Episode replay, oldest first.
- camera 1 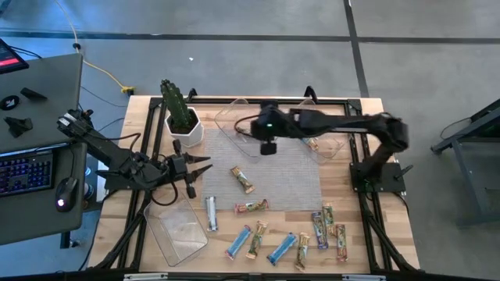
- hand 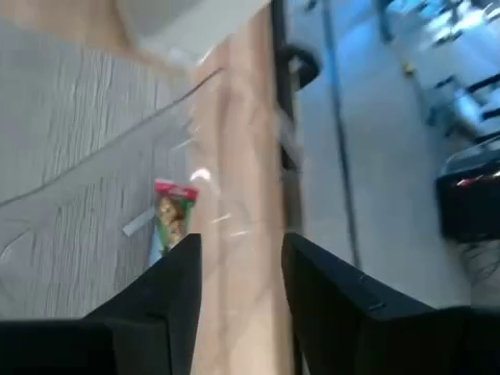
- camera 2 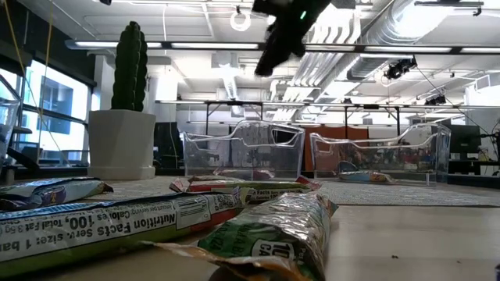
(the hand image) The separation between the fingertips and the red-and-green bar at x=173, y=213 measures 0.217 m.
